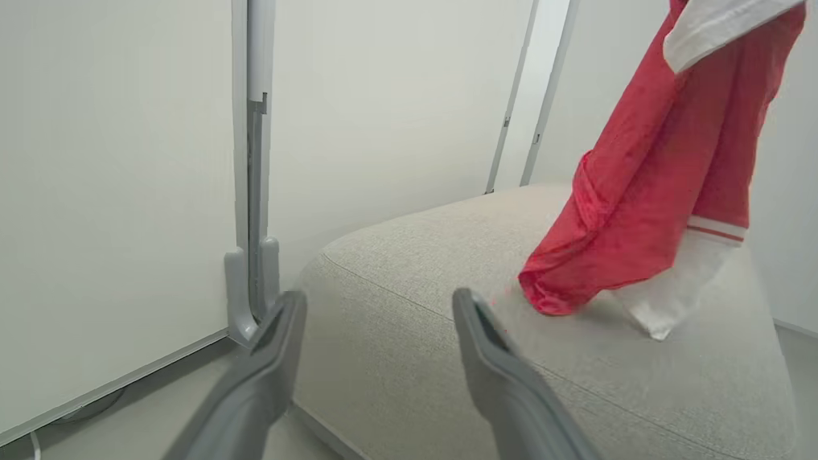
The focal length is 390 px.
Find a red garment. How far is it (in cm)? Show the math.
Position in the image: (664, 170)
Opposite edges: (607, 123), (748, 200)
Apparent size = sqrt((748 - 607)**2 + (200 - 123)**2) = 161 px
Physical size ~ 12.7 cm
Depth = focal length * physical size / apparent size = 390 * 12.7 / 161 = 30.8 cm
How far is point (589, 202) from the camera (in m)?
0.341
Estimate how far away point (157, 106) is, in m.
0.511
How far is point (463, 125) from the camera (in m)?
1.188
